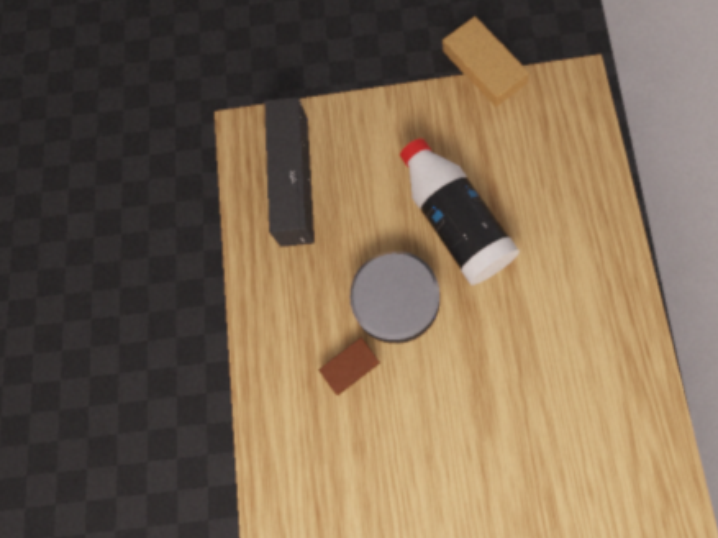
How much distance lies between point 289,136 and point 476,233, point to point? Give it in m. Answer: Roughly 0.208 m
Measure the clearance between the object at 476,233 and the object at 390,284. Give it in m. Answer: Roughly 0.023 m
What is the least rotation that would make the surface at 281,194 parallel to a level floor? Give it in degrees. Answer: Roughly 0°
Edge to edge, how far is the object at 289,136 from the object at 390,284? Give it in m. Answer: Roughly 0.059 m
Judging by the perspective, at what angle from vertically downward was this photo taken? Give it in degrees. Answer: Roughly 16°
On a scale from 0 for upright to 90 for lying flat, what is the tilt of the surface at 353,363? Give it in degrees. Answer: Roughly 90°
